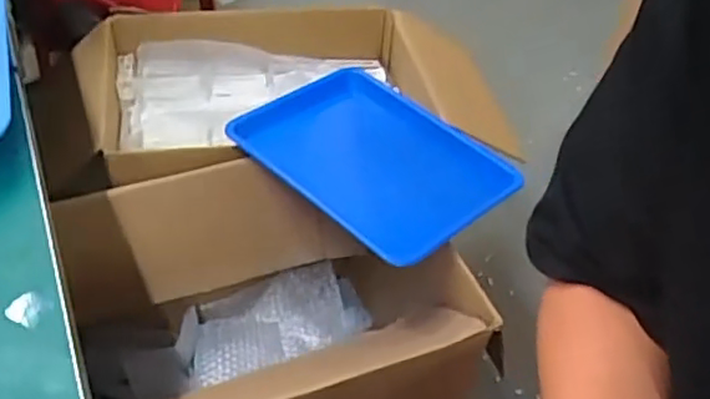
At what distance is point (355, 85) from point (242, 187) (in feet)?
0.776

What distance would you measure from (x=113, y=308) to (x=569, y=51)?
1.461 metres

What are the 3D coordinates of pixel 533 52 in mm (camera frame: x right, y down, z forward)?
(495, -405, 1917)

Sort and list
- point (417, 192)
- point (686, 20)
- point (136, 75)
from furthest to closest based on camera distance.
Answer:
point (136, 75) > point (417, 192) > point (686, 20)

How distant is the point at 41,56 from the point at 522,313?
106.2 centimetres

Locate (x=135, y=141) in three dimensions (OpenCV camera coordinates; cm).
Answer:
(-33.4, -8.8, 105.1)

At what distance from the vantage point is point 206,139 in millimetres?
1103

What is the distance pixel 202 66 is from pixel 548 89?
41.41 inches

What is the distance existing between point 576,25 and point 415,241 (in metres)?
1.419

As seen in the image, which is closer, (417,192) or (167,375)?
(417,192)

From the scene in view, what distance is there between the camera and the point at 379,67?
1.272m

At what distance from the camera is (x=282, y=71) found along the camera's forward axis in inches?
48.36

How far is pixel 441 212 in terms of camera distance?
85.0cm

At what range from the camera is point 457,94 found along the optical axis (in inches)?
72.96

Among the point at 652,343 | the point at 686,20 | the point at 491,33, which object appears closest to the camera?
the point at 686,20

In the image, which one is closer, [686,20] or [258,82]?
[686,20]

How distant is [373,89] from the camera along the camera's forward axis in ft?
3.364

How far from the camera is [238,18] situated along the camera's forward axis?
3.906 ft

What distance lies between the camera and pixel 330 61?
123.0 cm

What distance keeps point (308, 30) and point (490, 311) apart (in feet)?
2.195

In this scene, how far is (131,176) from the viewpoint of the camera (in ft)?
2.962

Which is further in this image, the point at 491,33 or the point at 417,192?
the point at 491,33

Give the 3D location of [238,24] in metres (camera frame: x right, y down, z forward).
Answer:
(-0.201, -0.303, 1.198)
